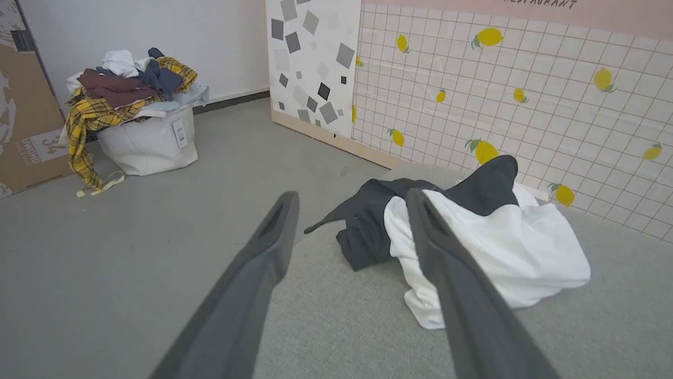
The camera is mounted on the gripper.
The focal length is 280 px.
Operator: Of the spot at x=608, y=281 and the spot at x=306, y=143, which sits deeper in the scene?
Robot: spot at x=306, y=143
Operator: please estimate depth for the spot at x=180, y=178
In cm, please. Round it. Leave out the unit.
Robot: 118
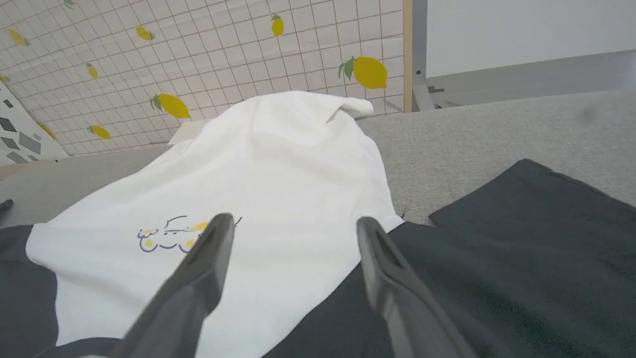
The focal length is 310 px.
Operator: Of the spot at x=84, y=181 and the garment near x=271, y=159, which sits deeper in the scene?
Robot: spot at x=84, y=181
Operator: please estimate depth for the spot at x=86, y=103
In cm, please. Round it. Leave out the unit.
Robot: 96
